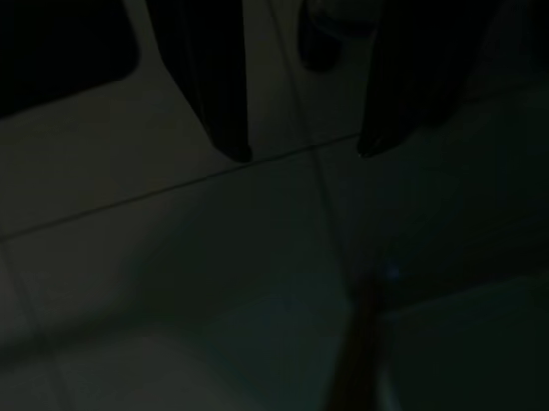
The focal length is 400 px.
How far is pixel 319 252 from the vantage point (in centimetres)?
68.7

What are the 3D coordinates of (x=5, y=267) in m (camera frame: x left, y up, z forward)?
(0.515, -0.119, 0.750)

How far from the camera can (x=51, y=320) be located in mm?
774

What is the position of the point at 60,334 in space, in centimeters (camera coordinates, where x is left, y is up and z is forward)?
(42.4, -25.6, 78.0)

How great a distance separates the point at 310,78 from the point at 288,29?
0.266 ft

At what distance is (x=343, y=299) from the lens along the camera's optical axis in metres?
0.70

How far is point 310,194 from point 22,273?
0.57 metres

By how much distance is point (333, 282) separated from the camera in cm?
69.7

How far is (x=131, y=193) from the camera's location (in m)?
0.70

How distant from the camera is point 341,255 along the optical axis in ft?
2.25

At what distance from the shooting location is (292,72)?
62.1 cm

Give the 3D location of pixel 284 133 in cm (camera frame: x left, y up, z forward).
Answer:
(-1.5, 11.7, 64.6)

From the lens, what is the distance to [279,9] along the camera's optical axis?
1.966 ft

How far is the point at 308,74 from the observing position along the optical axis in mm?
620
